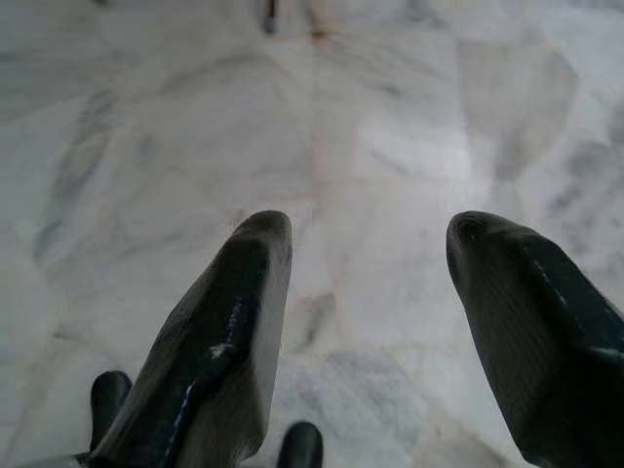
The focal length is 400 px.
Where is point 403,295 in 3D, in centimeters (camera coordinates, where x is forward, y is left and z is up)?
(70.6, -17.0, -11.9)

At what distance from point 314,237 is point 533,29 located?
2.271 feet

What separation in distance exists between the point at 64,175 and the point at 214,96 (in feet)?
1.164

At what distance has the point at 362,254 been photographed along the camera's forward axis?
736 millimetres

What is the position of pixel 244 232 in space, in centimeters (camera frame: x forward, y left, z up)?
(7.7, 1.2, -0.1)

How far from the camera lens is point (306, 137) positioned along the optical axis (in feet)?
2.723

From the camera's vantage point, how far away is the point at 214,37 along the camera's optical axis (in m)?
0.888

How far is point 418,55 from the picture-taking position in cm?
86.8

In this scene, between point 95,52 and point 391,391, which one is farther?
point 95,52

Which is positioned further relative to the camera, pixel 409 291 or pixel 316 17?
pixel 316 17

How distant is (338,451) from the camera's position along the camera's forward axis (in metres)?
0.627

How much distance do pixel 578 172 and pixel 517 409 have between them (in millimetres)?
915

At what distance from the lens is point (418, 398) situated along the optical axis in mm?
654

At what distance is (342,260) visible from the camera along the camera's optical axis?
73.1cm

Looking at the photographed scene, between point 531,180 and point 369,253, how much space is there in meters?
0.377

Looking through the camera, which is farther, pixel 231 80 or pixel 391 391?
pixel 231 80

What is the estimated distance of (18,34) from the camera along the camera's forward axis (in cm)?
89.8

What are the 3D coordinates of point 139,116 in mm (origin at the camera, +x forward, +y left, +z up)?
(848, 361, 242)

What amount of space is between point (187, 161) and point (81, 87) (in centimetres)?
29.9

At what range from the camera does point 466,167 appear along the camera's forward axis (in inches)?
31.69

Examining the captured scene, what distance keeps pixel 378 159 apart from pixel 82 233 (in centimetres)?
62.3
